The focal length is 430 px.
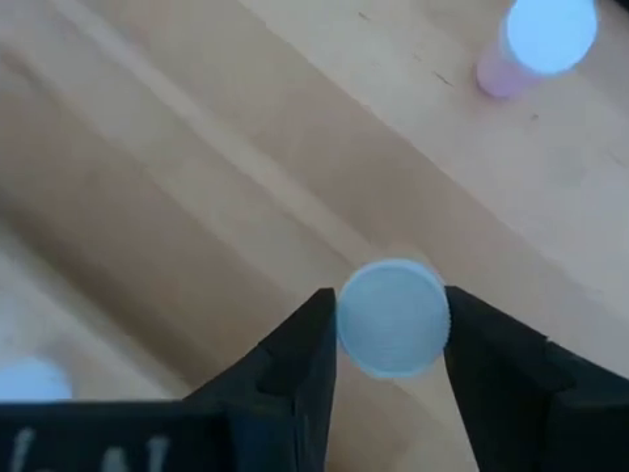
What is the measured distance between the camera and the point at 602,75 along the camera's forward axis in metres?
0.170

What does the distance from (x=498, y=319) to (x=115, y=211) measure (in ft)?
0.660

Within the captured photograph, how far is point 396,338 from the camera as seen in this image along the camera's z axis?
9.6 centimetres

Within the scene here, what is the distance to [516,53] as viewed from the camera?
0.409 ft

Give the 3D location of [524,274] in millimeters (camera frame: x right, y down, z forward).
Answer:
(97, 18, 189)

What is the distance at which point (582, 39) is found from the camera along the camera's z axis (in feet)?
0.393

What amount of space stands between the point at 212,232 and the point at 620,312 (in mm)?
197

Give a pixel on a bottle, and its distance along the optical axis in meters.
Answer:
[392, 319], 0.096 meters

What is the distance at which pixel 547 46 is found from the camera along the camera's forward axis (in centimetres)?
12.2

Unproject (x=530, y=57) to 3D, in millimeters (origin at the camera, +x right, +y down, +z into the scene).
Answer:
(66, -55, 124)

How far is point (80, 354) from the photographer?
0.189 meters

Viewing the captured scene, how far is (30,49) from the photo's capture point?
22.3 centimetres

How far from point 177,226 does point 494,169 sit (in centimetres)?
15.6

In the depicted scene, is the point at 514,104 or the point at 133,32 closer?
the point at 514,104

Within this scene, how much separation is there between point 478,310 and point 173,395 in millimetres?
145

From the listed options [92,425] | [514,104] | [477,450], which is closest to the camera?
[92,425]

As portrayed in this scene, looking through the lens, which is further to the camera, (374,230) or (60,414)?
(374,230)

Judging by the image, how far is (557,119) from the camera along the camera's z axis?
17.6 centimetres
